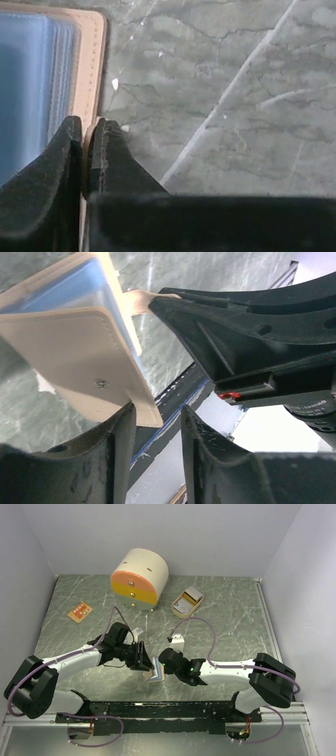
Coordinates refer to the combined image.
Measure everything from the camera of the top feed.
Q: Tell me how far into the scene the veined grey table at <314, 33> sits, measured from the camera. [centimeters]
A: Close to 17.0 centimeters.
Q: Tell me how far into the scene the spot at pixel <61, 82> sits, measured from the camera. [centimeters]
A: Close to 17.7 centimeters.
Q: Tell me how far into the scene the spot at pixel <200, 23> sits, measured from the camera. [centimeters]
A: Close to 17.4 centimeters.
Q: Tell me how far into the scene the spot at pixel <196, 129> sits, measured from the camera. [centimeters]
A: Close to 18.0 centimeters.
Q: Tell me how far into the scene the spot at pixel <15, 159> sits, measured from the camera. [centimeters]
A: Close to 18.1 centimeters.
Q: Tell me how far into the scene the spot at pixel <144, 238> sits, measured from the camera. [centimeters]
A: Close to 3.3 centimeters.
